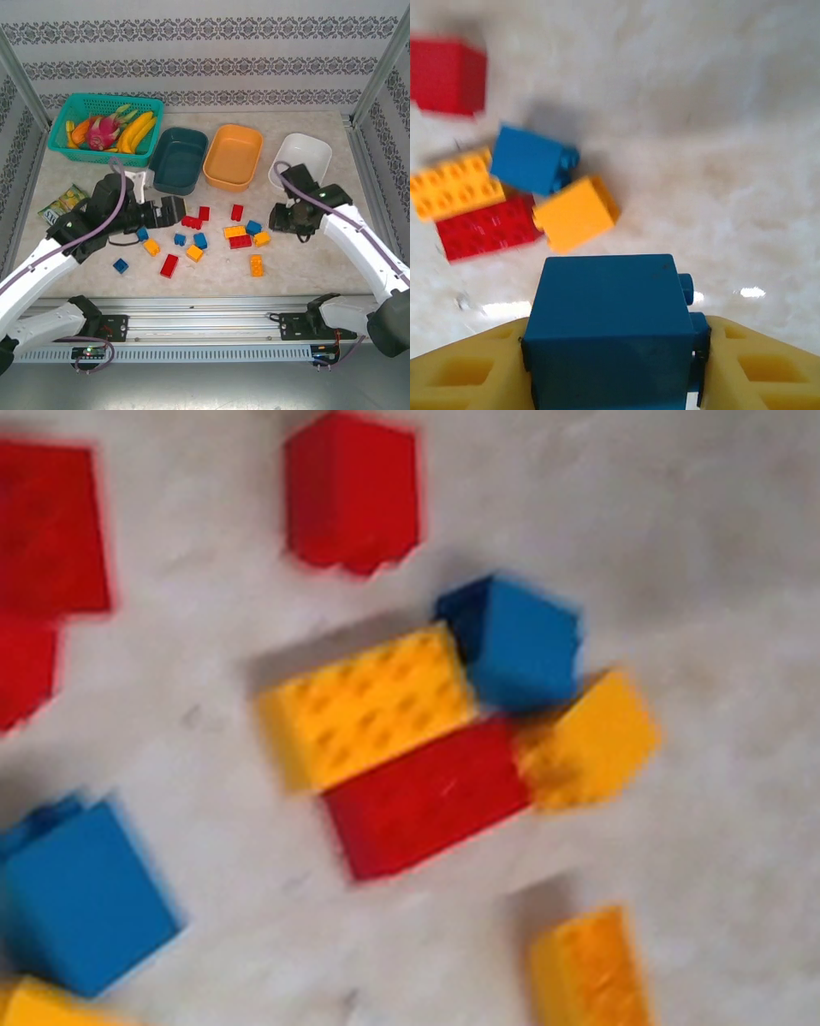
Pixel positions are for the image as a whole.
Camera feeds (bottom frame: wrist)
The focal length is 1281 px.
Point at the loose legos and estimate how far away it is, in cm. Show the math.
Position in the image: (79, 887)
Edges: (26, 818), (119, 975)
Span in pixels = sqrt((119 - 26)^2 + (975 - 818)^2) = 182 px
Actual span ≈ 4.3 cm
Depth = focal length * actual span / span in pixels = 1281 * 4.3 / 182 = 30.3 cm
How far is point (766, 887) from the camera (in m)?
0.498
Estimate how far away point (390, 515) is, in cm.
38.3
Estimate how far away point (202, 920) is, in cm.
35.0
